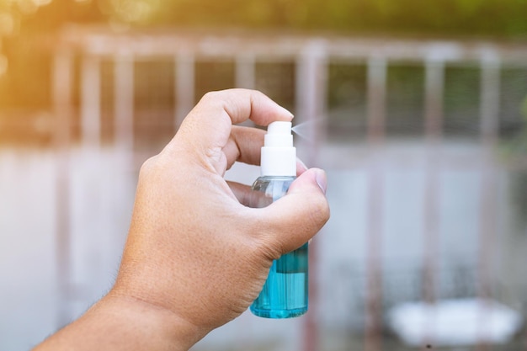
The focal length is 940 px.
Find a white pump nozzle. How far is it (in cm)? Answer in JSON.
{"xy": [279, 151], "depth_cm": 52.0}
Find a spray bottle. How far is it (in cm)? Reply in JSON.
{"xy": [292, 263], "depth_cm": 52.3}
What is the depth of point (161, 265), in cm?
48.6
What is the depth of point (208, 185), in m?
0.49
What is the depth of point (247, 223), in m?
0.48
